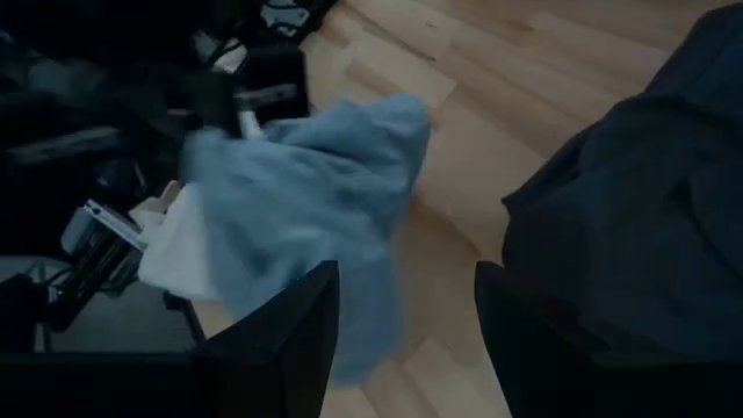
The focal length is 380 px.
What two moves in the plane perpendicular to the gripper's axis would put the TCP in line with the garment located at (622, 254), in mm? 141 millimeters right / 49 millimeters down
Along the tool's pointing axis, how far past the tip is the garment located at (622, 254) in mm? 107 millimeters
